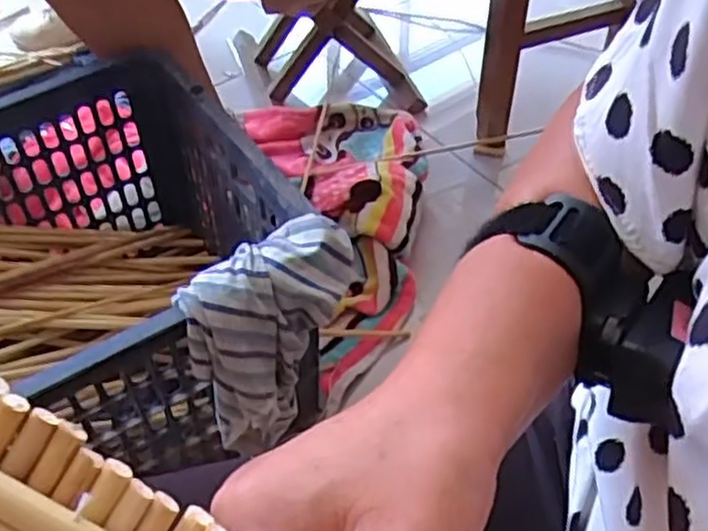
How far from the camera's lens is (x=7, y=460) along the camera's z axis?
0.610 feet

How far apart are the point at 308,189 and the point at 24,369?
1.340 ft

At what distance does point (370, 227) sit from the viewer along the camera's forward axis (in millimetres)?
844

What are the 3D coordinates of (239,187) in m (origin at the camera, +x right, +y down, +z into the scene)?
(-0.104, -0.071, 0.670)

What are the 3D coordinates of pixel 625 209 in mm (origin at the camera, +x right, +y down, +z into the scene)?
(103, -21, 282)

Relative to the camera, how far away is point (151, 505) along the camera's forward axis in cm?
19.2

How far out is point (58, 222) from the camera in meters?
0.818

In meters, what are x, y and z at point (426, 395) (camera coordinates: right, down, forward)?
(0.022, 0.040, 0.225)

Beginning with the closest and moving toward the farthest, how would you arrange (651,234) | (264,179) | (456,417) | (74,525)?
1. (74,525)
2. (456,417)
3. (651,234)
4. (264,179)

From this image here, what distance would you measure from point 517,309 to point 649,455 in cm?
10.3

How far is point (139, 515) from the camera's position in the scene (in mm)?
192

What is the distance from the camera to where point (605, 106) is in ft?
0.934

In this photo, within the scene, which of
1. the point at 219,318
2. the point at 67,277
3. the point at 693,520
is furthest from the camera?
the point at 67,277

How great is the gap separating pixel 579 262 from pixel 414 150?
0.705 metres

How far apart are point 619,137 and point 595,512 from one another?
169mm

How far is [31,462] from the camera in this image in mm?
187

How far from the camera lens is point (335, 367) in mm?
806

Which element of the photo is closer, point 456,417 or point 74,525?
point 74,525

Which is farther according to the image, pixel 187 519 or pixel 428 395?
pixel 428 395

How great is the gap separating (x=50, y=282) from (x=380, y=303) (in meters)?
0.358

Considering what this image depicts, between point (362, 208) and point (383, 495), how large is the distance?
676 mm

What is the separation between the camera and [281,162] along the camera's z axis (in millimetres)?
1004

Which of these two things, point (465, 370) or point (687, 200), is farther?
point (687, 200)
